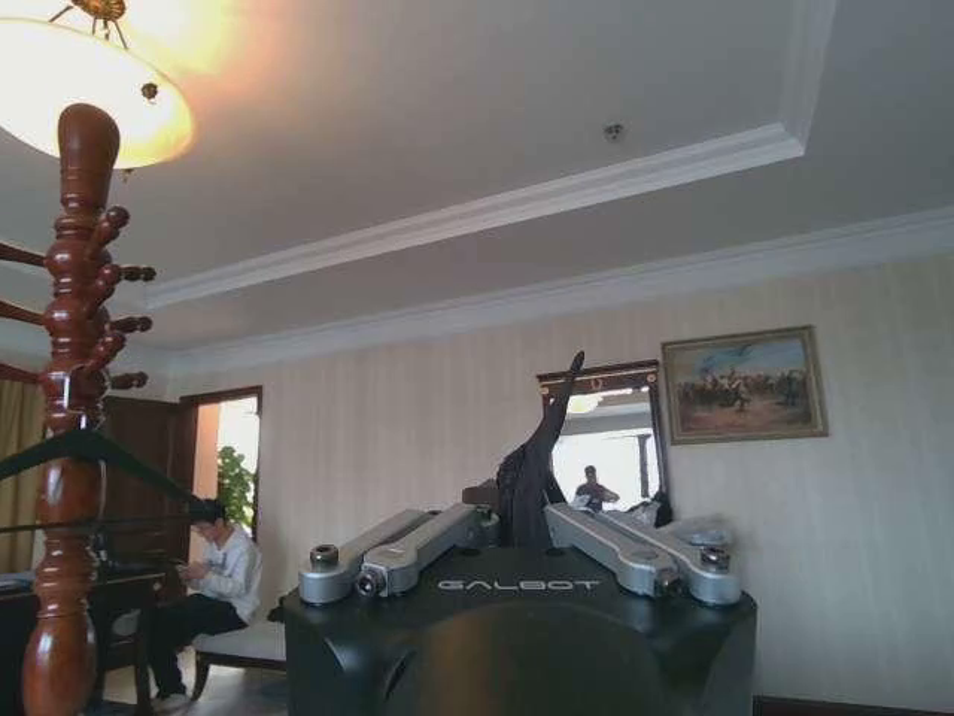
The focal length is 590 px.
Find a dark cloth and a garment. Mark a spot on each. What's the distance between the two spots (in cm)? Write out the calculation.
Dark cloth: at (197, 615), depth: about 352.9 cm
Garment: at (233, 578), depth: about 375.4 cm
Offset in the image plane: about 19.5 cm
Depth offset = 375.4 - 352.9 = 22.5 cm
Distance = sqrt(offset in the image plane^2 + depth offset^2) = sqrt(19.5^2 + 22.5^2) = 29.8 cm
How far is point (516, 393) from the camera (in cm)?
388.5
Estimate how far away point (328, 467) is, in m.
4.391
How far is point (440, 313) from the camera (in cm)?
424.3
